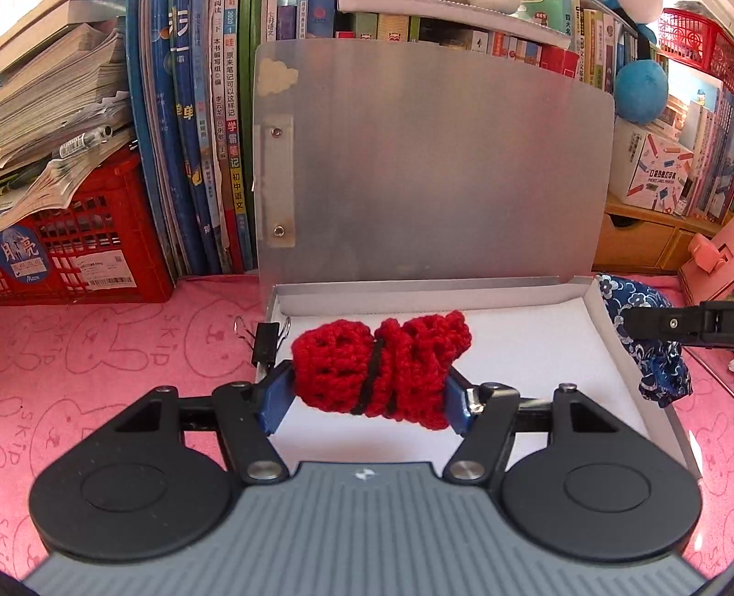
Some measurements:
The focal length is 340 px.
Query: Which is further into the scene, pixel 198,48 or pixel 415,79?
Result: pixel 415,79
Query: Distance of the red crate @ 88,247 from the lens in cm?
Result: 23.1
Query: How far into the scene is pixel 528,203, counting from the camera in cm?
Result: 26.4
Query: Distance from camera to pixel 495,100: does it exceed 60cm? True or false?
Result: false
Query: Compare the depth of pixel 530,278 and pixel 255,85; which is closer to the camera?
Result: pixel 255,85
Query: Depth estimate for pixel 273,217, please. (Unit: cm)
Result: 24.5
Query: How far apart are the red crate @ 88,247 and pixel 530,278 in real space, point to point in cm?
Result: 39.6
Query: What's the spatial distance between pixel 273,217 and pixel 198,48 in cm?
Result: 14.2
